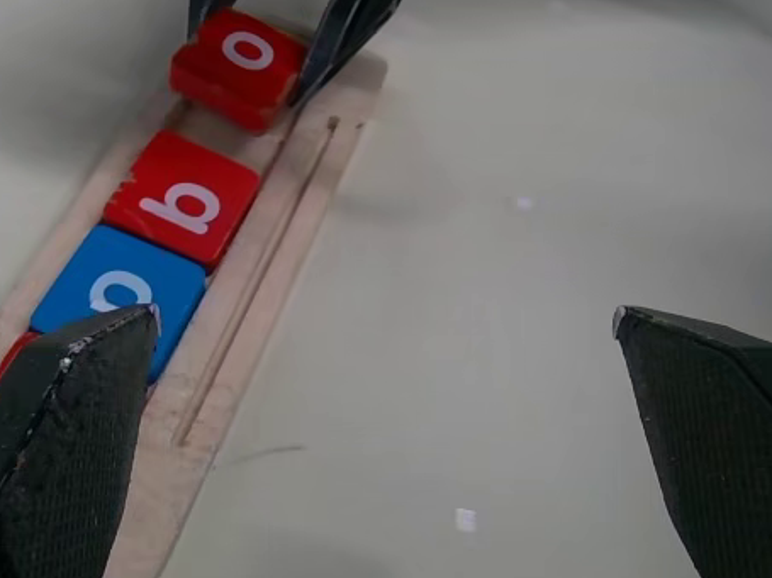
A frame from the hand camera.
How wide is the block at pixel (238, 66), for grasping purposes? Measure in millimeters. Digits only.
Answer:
31
